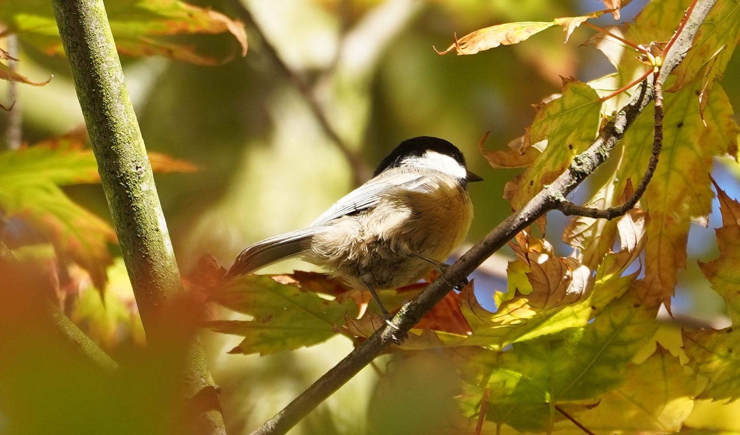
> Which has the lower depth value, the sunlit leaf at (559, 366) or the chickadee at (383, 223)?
The sunlit leaf is nearer.
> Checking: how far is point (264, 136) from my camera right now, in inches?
It's about 20.6in away.
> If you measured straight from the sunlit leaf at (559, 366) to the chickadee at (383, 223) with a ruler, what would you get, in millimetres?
~136mm
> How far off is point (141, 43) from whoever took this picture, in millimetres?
Its depth is about 389mm.
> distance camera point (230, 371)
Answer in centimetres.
About 43.9cm from the camera.
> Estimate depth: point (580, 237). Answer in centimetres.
About 33.8cm from the camera.
